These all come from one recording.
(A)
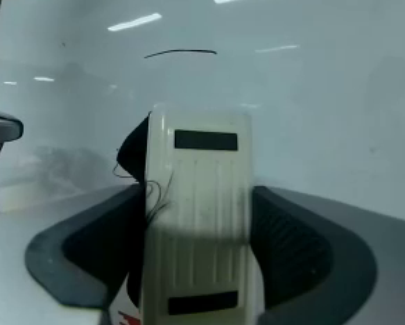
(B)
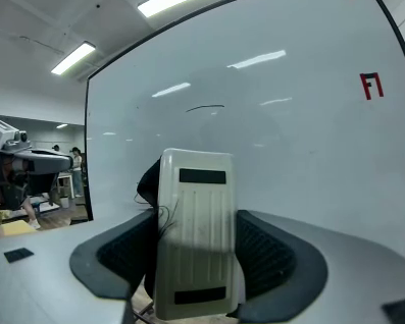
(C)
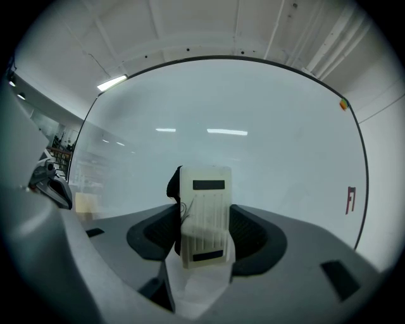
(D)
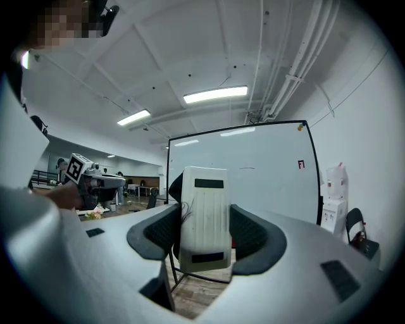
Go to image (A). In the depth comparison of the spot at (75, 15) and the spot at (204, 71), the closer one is the spot at (204, 71).
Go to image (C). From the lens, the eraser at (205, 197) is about 71 millimeters away.
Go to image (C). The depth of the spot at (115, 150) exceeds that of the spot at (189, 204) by 103 millimeters.
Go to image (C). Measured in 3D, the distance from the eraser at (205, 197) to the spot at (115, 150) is 231 millimeters.
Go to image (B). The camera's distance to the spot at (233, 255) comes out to 78 millimeters.
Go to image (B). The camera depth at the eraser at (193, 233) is 78 millimeters.
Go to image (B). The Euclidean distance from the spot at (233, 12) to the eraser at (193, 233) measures 519 millimeters.
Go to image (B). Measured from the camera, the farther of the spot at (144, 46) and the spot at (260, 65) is the spot at (144, 46).
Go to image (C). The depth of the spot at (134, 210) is 133 millimeters.
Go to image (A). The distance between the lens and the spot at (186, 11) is 230 millimeters.
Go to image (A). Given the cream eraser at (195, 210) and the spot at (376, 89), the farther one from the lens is the spot at (376, 89).
